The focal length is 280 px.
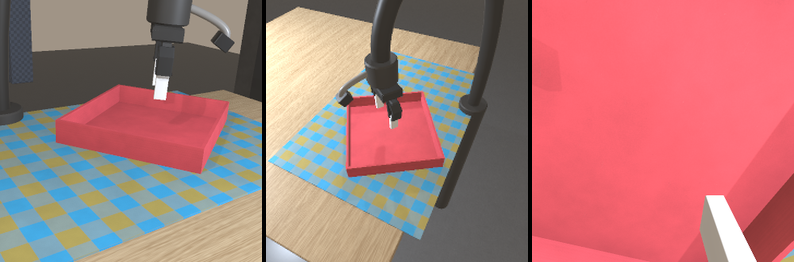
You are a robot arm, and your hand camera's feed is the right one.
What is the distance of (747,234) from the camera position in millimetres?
236

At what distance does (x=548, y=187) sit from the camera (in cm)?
20.0

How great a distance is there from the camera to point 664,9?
5.80 inches

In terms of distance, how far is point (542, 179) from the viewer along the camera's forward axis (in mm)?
196

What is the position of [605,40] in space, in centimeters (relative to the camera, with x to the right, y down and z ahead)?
(-3.2, -4.9, 15.2)

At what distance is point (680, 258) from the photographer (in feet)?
0.84

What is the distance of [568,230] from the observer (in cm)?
22.6

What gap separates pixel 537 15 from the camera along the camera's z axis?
142 mm

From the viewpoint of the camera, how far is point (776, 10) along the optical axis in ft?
0.50

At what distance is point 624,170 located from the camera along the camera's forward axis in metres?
0.20
